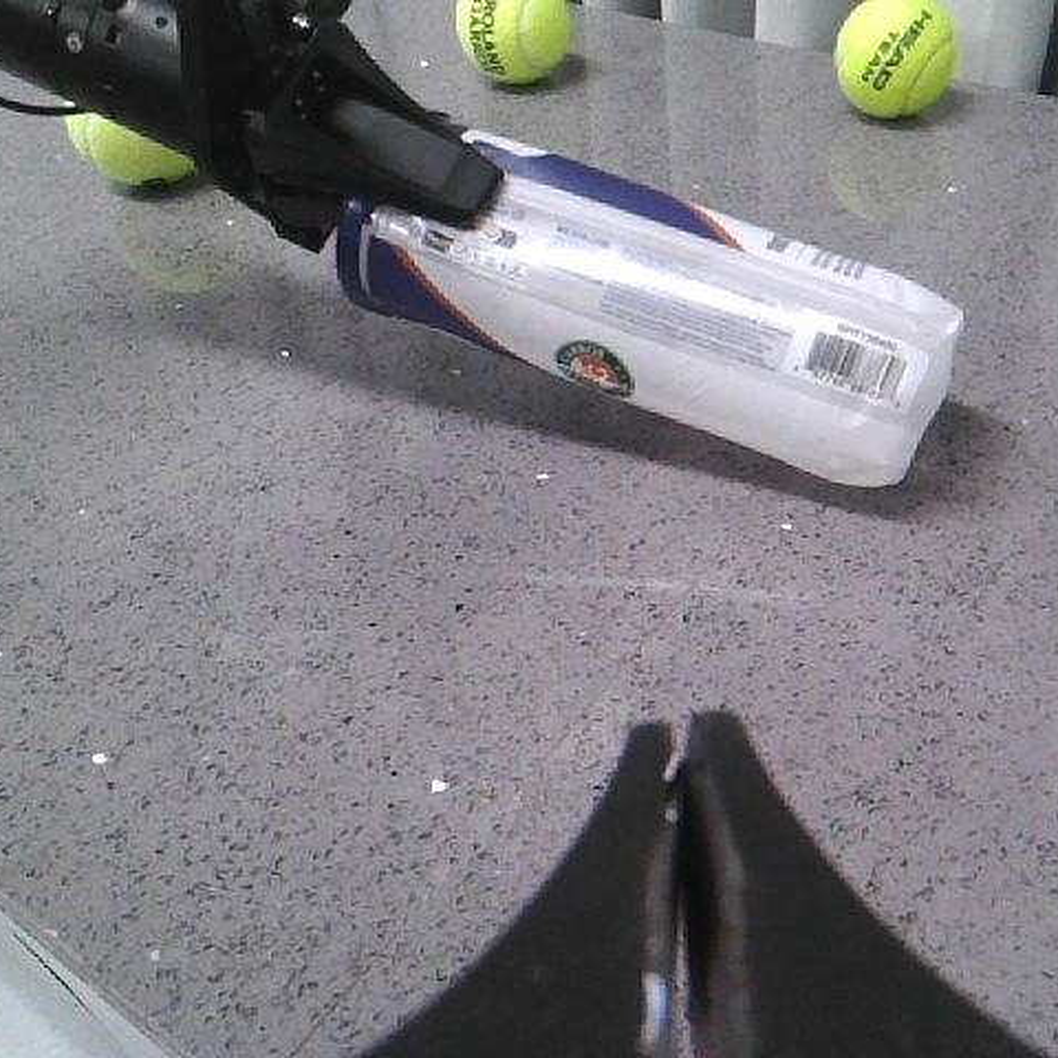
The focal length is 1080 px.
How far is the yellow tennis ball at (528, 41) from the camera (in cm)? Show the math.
Physical size: about 6.4 cm
Endpoints: (461, 41), (569, 41)
Size in pixels = 569 - 461 = 108 px
Depth = focal length * physical size / size in pixels = 1080 * 6.4 / 108 = 64.0 cm
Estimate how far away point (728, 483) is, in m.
0.399
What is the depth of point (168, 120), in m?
0.366
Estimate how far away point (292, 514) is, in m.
0.394
